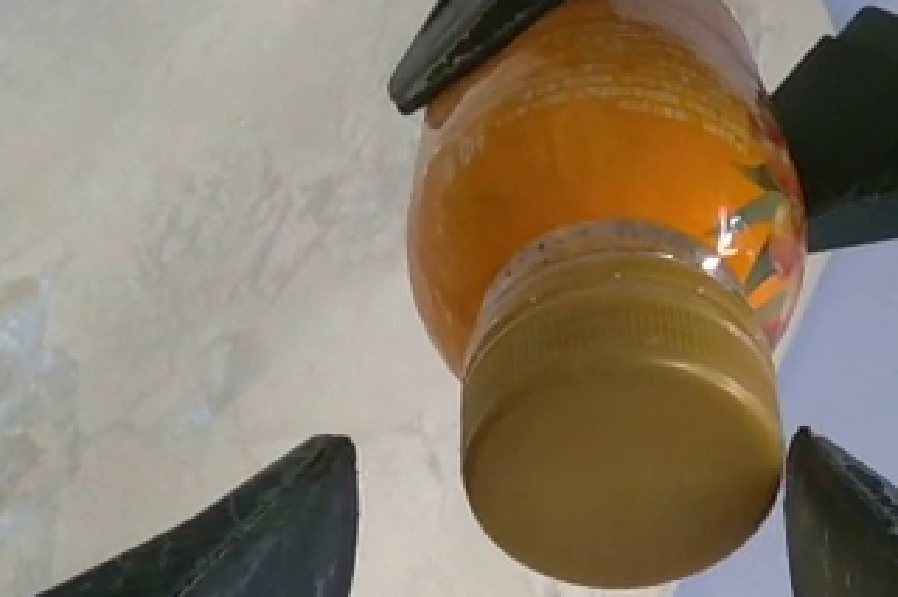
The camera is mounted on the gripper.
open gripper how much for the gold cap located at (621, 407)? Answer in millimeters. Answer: 37
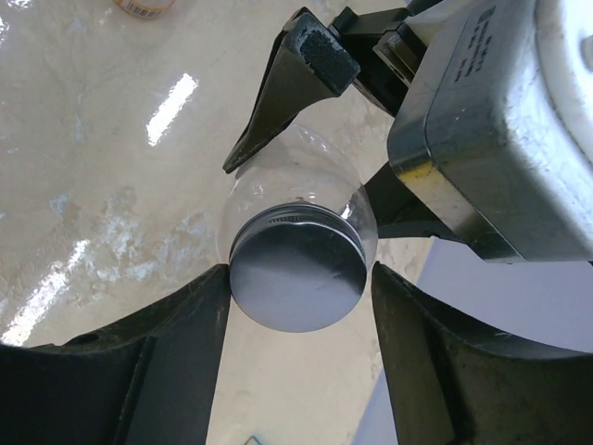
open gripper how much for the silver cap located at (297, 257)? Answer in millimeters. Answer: 51
